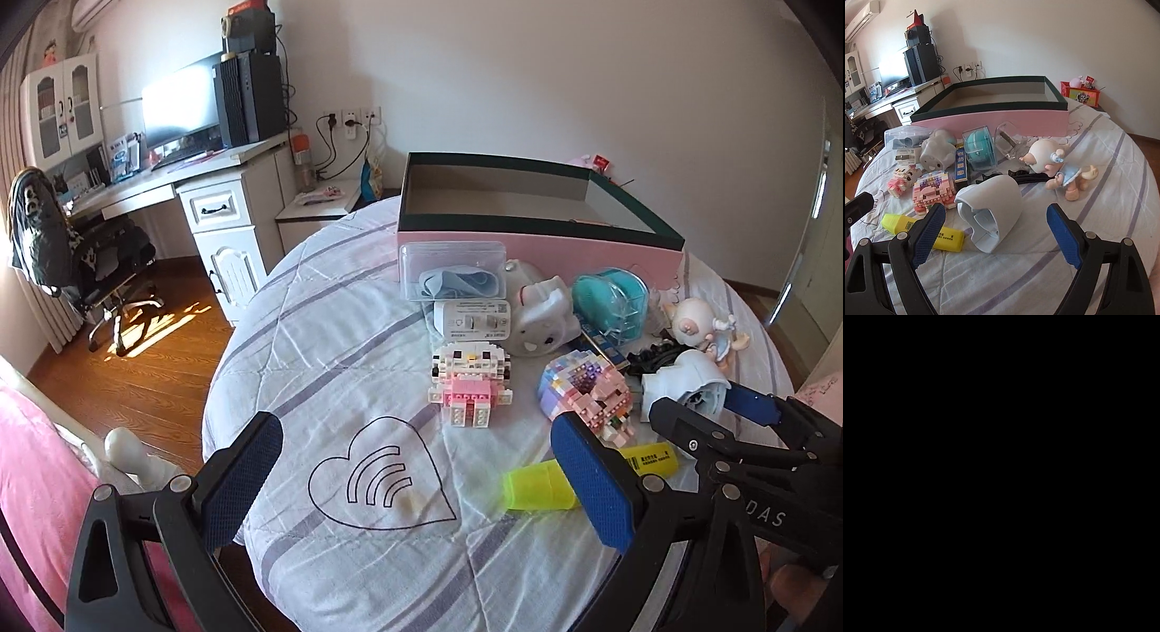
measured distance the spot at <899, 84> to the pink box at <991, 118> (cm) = 175
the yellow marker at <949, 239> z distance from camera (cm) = 11
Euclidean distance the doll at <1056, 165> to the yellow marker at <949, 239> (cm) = 12
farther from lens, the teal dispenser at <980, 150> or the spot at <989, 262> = teal dispenser at <980, 150>
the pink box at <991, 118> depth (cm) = 23
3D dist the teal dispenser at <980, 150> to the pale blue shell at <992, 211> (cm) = 8
